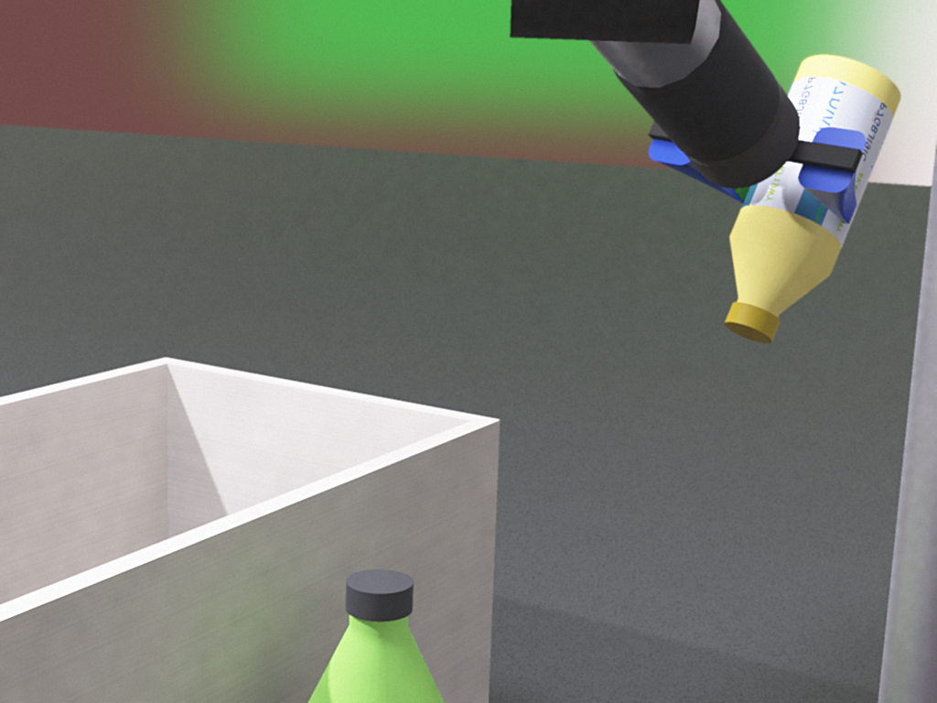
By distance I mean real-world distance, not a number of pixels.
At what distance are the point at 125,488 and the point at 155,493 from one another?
0.03 metres

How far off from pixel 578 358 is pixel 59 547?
4.037 ft

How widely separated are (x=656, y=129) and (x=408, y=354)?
3.989 feet

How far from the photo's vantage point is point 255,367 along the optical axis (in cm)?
197.5

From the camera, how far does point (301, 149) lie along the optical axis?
5271mm

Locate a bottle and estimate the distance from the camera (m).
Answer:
(791, 219), 0.884 m

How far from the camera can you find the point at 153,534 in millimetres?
1017

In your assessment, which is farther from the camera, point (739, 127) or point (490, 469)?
point (490, 469)

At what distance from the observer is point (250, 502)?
987mm

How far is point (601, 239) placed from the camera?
129.65 inches

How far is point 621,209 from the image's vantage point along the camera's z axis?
386.0cm

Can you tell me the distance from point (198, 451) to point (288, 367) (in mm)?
981

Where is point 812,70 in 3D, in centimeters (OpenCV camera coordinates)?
(20.7, -17.0, 91.3)

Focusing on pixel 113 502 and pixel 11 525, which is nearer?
pixel 11 525

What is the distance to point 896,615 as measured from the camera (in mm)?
548

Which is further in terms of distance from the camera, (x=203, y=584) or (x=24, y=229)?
(x=24, y=229)

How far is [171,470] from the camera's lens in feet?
3.34

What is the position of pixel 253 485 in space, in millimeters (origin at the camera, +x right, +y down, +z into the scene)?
(-140, 87, 983)
